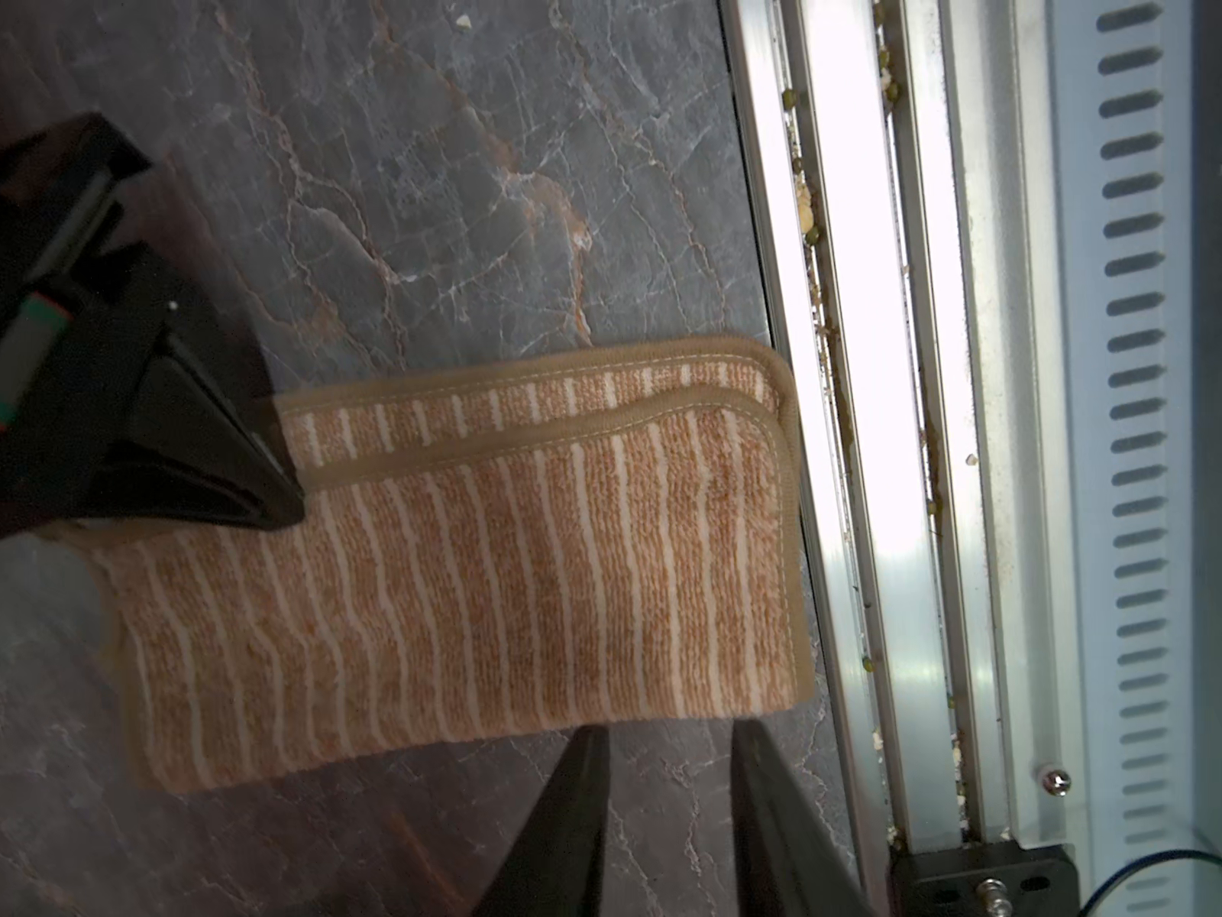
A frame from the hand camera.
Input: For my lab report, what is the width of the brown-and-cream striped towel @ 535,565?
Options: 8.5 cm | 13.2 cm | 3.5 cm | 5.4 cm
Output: 13.2 cm
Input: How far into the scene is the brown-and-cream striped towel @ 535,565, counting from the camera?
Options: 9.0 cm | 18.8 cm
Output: 18.8 cm
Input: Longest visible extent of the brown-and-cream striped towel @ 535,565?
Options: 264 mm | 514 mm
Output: 264 mm
